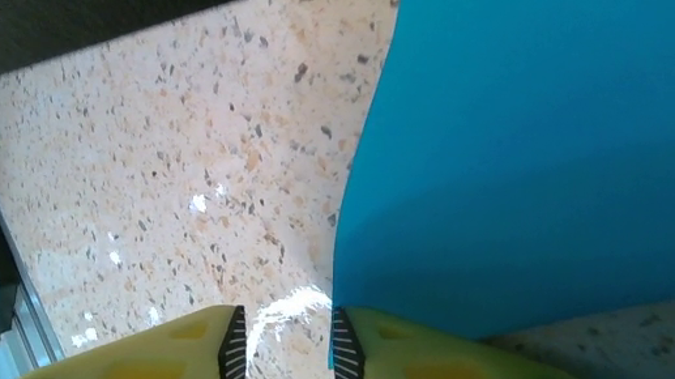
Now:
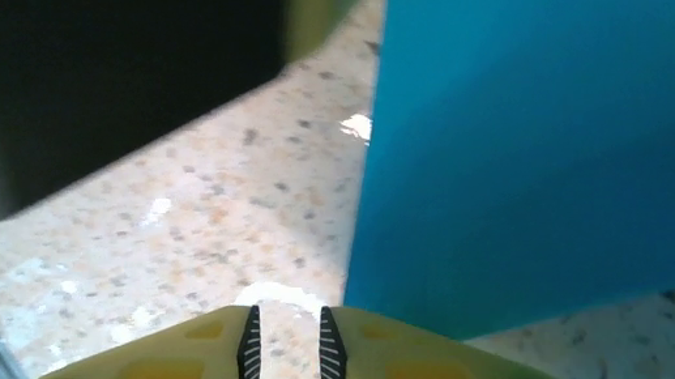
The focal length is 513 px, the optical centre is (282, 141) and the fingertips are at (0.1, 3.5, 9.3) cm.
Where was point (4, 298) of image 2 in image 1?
[39, 234]
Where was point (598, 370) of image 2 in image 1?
out of view
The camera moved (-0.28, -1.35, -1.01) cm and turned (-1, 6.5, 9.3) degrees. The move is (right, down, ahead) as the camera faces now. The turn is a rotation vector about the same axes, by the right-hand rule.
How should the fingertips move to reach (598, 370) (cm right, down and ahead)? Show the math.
Same point in image 1: out of view, so can't triangulate
Depth by eye: about 7.8 cm
Right of the camera = (x - centre x) * depth / focal length = (598 - 282) * 7.8 / 513 = 4.8 cm
Down from the camera = (y - centre y) * depth / focal length = (370 - 141) * 7.8 / 513 = 3.5 cm
From the fingertips = (right, down, depth) - fingertips = (4.8, 3.5, 7.8) - (0.1, 3.5, 9.3) = (4.7, 0.0, -1.5) cm
Is that point where the fingertips would close? maybe
